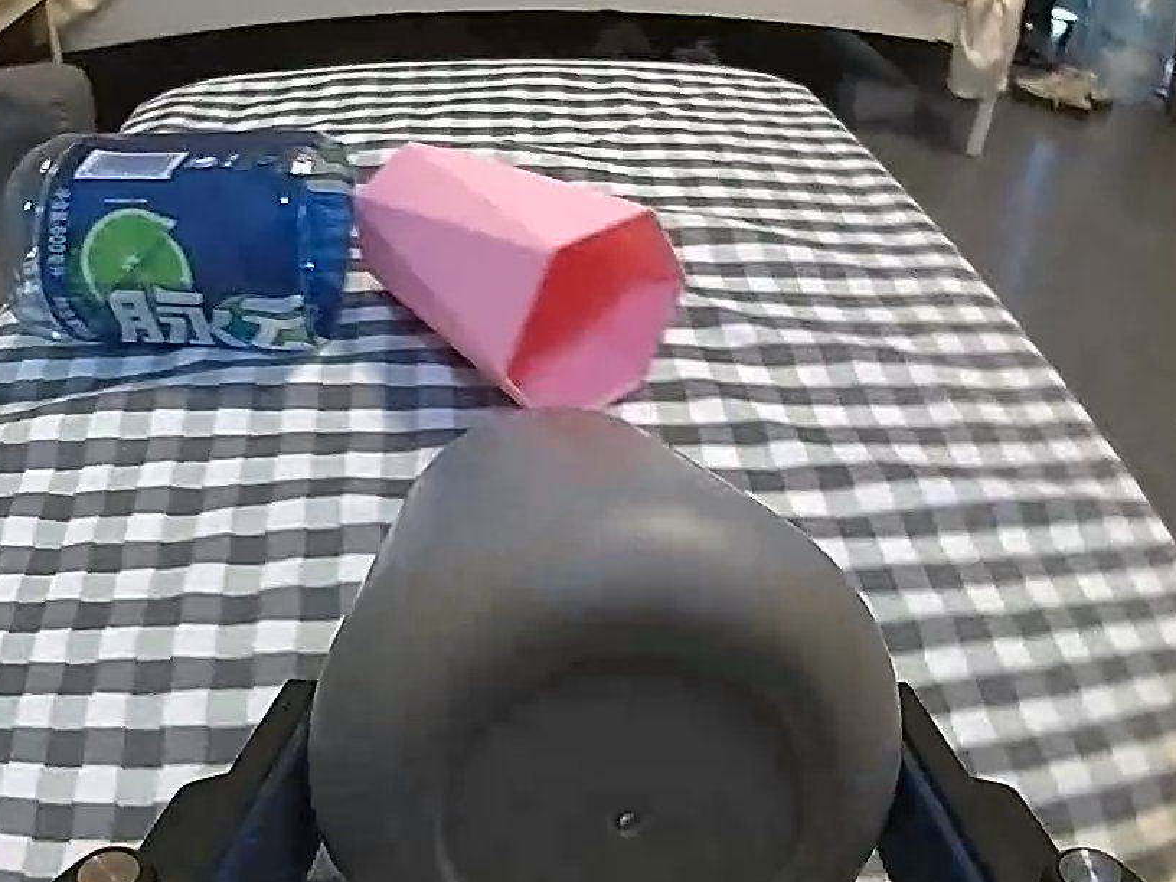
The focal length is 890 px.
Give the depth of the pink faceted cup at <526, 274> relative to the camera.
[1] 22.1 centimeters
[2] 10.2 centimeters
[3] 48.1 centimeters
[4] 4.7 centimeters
[1] 22.1 centimeters
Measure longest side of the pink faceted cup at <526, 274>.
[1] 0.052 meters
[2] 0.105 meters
[2] 0.105 meters
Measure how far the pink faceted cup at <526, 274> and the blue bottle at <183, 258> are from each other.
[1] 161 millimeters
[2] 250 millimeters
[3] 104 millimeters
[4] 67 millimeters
[3] 104 millimeters
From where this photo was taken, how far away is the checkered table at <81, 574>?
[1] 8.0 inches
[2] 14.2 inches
[1] 8.0 inches
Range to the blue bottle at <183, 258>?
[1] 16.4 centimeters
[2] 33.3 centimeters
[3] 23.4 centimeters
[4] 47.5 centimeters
[3] 23.4 centimeters
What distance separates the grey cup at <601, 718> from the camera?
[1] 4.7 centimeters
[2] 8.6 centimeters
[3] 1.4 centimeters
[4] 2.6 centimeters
[2] 8.6 centimeters
